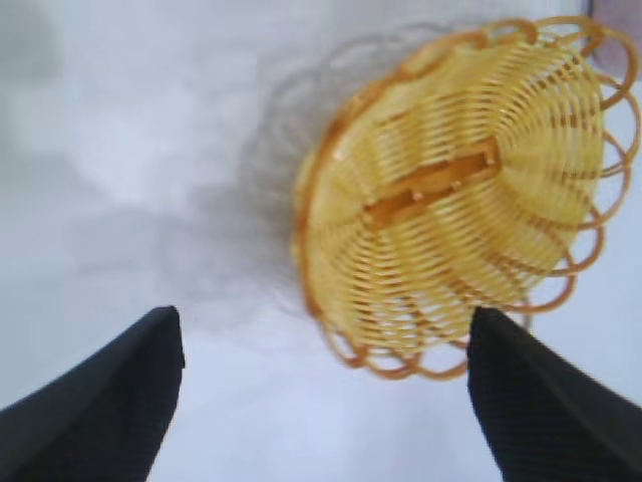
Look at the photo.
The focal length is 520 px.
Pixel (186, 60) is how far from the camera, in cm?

Close to 17.8 centimetres.

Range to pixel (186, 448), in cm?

Somewhere near 20.6 centimetres.

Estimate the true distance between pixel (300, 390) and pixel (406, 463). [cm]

Around 7.8 centimetres, point to point.

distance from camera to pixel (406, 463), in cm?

It's 25.9 centimetres away.

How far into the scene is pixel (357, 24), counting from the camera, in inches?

Looks like 8.1 inches.

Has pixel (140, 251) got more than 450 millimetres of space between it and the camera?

no

